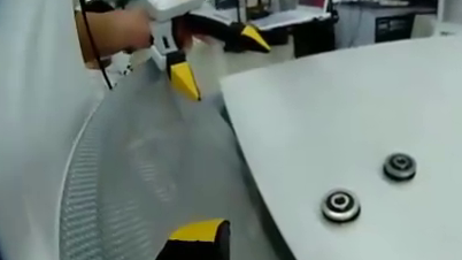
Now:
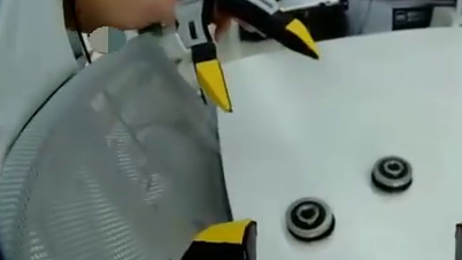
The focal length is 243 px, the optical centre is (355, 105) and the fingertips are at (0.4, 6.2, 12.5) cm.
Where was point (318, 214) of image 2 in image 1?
[348, 201]
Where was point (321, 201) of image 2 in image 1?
[349, 191]
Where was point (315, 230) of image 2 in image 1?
[346, 214]
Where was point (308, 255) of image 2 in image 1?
[341, 237]
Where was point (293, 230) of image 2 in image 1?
[328, 214]
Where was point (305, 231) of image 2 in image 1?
[337, 215]
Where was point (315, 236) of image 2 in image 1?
[346, 219]
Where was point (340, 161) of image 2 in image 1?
[349, 157]
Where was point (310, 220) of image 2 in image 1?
[342, 206]
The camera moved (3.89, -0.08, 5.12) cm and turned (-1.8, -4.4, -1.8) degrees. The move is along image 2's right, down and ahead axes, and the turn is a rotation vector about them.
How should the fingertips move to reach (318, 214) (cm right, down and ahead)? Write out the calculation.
Same point in image 1: (348, 201)
Lens distortion: large, but it has little effect on this depth
Without the rotation = (348, 201) rotated by (1.8, 4.4, 1.8) degrees = (364, 192)
Shift in x = 364 - 318 = 46 px
Pixels from centre = 364 - 355 = 9 px
Depth = (focal length × move right - pixels from centre × move ahead) / shift = (243 × 3.89 - 9 × 5.12) / 46 = (945.27 - 46.08) / 46 = 899.19 / 46 = 19.5 cm
Right of the camera ≈ -3.2 cm
Down from the camera ≈ 9.5 cm
Offset = (right, down, depth) - fingertips = (-3.2, 9.5, 19.5) - (0.4, 6.2, 12.5) = (-3.6, 3.3, 7.0) cm
Between the fingers? no
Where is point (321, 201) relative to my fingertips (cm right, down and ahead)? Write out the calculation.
Same point in image 1: (349, 191)
Lens distortion: small
Without the rotation = (349, 191) rotated by (1.8, 4.4, 1.8) degrees = (365, 183)
Shift in x = 365 - 321 = 44 px
Pixels from centre = 365 - 355 = 10 px
Depth = (focal length × move right - pixels from centre × move ahead) / shift = (243 × 3.89 - 10 × 5.12) / 44 = (945.27 - 51.2) / 44 = 894.07 / 44 = 20.3 cm
Right of the camera ≈ -3.1 cm
Down from the camera ≈ 8.6 cm
Offset = (right, down, depth) - fingertips = (-3.1, 8.6, 20.3) - (0.4, 6.2, 12.5) = (-3.5, 2.4, 7.8) cm
Between the fingers? no
